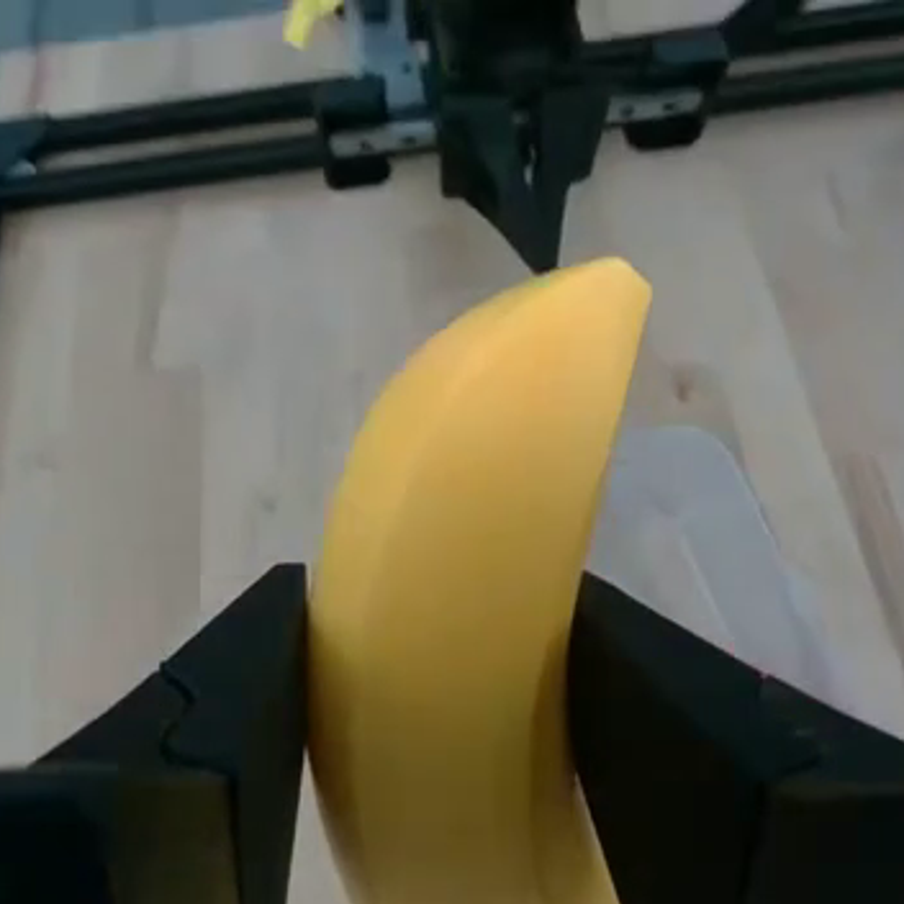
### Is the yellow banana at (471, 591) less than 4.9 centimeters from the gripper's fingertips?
yes

